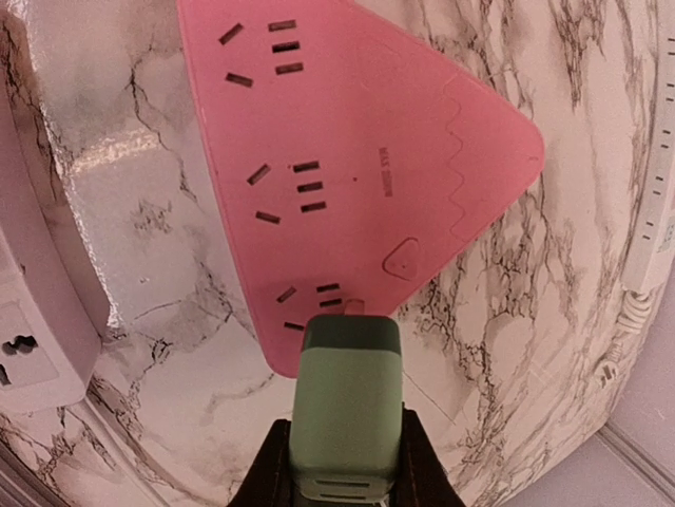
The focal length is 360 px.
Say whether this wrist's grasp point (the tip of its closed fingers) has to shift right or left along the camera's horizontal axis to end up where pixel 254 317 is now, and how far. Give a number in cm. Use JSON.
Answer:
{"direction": "left", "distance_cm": 2.7}

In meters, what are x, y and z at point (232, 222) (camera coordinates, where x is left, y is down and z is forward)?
(0.029, -0.009, 0.108)

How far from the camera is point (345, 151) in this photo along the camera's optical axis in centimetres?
10.4

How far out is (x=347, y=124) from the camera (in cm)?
10.1

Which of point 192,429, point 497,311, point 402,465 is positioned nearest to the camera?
point 402,465

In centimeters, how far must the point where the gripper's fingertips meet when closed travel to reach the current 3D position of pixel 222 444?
12.1

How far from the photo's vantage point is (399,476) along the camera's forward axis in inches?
2.86

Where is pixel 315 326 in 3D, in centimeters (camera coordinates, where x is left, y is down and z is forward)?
(0.4, 2.0, 9.6)

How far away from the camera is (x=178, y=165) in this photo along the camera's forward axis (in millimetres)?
123

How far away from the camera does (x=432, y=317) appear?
195 millimetres

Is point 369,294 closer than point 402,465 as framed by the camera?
No

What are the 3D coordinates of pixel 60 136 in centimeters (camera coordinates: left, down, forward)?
(9.7, -4.1, 10.2)

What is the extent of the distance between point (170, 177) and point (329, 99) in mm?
66

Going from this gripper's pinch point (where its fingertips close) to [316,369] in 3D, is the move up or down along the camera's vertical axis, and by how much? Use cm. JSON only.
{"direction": "up", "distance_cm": 2.3}

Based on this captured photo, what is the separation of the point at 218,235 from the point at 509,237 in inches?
6.26

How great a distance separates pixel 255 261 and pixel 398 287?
0.166 feet

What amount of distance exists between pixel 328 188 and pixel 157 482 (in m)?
0.206

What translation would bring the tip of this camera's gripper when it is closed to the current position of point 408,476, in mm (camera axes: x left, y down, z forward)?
(-16, -3, -27)

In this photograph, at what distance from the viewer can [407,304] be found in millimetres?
185

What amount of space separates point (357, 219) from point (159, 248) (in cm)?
7.7

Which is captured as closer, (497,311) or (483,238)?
(483,238)

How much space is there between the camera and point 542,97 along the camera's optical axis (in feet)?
0.547

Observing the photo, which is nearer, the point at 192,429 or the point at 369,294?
the point at 369,294

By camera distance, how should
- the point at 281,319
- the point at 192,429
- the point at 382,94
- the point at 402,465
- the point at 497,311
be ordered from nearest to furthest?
1. the point at 402,465
2. the point at 382,94
3. the point at 281,319
4. the point at 192,429
5. the point at 497,311

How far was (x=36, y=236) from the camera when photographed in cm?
10.1

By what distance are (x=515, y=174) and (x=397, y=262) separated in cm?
5.3

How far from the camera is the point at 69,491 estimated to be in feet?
0.521
